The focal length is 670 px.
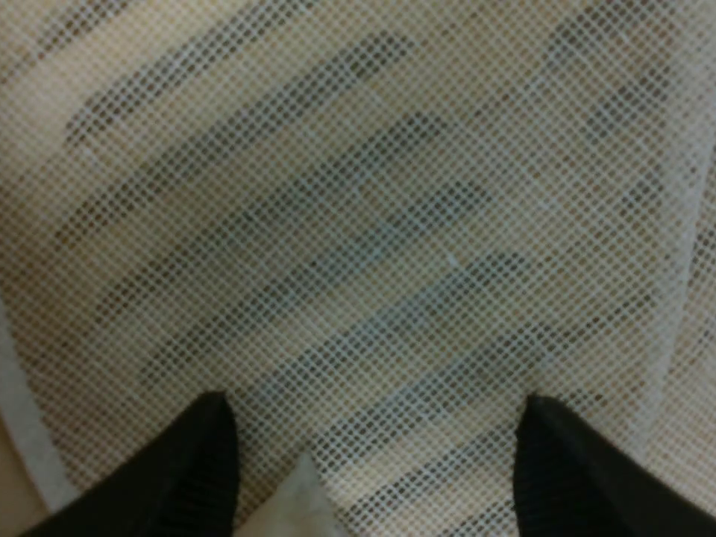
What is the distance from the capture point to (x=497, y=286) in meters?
0.11

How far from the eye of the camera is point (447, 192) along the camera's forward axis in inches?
4.45

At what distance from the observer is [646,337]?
11.3 cm

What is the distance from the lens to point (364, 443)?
0.394ft

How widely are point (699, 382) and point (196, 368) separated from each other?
0.09 m

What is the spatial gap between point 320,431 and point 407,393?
0.02 metres

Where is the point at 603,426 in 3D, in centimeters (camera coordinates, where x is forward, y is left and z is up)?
(11.5, -4.2, -2.7)

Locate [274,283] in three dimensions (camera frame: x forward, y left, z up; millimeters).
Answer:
(116, 14, -3)

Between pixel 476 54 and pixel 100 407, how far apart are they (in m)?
0.09

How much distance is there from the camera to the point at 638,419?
115 millimetres

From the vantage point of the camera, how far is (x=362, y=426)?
0.12 meters

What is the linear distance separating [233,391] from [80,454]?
0.093ft

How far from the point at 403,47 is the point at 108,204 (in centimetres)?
5.5

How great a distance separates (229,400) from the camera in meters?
0.12

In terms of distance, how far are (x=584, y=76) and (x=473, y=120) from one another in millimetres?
19

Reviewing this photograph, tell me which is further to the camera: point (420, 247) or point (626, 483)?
point (420, 247)

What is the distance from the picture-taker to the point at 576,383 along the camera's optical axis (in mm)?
115

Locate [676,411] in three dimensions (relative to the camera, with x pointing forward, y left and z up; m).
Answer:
(0.115, -0.054, -0.024)

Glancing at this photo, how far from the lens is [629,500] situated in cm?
8.1

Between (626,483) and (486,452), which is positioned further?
(486,452)

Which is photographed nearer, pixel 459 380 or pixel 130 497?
pixel 130 497
